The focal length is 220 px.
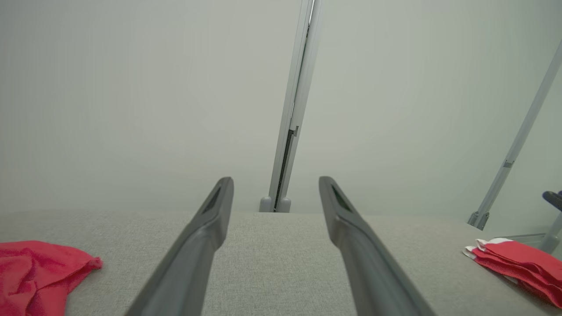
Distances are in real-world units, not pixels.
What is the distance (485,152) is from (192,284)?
1.239m

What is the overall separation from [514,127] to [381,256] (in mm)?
1290

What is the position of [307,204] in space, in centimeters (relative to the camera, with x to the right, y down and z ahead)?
(10.0, 13.5, 82.3)

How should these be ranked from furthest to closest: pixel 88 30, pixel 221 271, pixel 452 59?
1. pixel 452 59
2. pixel 88 30
3. pixel 221 271

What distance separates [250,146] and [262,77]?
0.682ft

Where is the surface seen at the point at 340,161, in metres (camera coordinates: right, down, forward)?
(0.214, -0.029, 0.780)

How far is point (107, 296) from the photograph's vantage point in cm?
22.0

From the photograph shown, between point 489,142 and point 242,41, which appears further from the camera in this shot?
point 489,142

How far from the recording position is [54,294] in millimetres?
196

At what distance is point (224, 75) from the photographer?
0.597 m

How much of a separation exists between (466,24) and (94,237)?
112.6cm

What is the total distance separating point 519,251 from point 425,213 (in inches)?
24.03

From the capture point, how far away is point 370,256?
6.5 cm

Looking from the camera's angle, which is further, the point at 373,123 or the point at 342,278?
the point at 373,123

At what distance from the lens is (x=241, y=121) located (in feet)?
2.145

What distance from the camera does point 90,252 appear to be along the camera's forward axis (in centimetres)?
27.1

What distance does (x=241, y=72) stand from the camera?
1.979 ft

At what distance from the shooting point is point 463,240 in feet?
1.538

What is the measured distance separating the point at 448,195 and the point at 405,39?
0.700 meters

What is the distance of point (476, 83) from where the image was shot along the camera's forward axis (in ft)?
2.518

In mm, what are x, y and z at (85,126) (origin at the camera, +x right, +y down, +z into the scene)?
(-529, -118, 565)

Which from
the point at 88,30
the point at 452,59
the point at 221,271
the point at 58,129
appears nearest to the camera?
the point at 221,271

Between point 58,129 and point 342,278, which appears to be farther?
point 58,129
